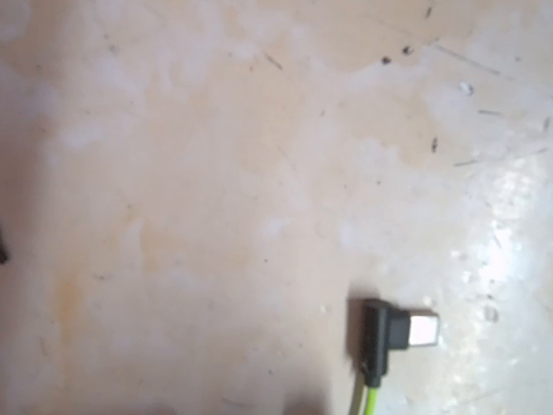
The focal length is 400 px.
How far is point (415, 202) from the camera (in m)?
0.101
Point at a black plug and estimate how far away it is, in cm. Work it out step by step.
Position in the image: (397, 329)
Endpoints: (361, 343), (435, 344)
Span in pixels = √((435 - 361)² + (344 - 343)²) = 74 px
Physical span ≈ 2.0 cm
Distance = focal length · physical span / span in pixels = 400 · 2.0 / 74 = 10.8 cm
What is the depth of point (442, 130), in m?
0.099
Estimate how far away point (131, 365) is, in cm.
10.4
